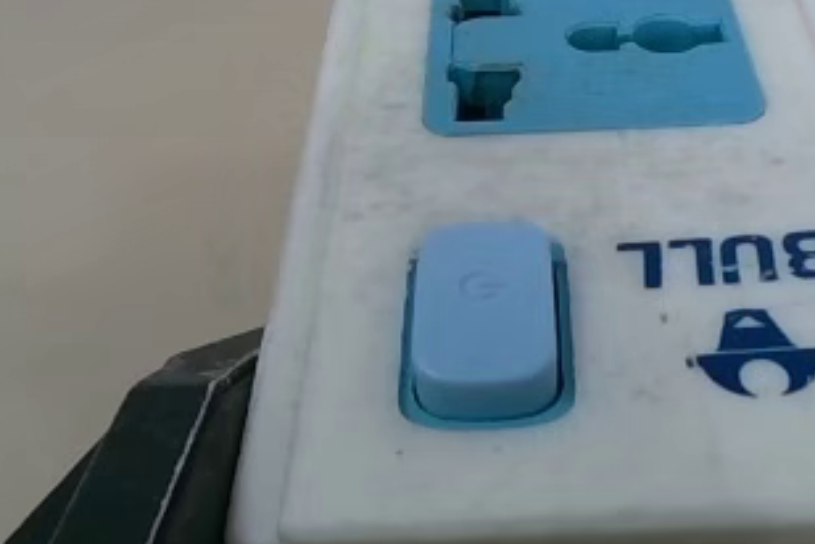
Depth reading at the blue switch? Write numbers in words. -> Three inches.
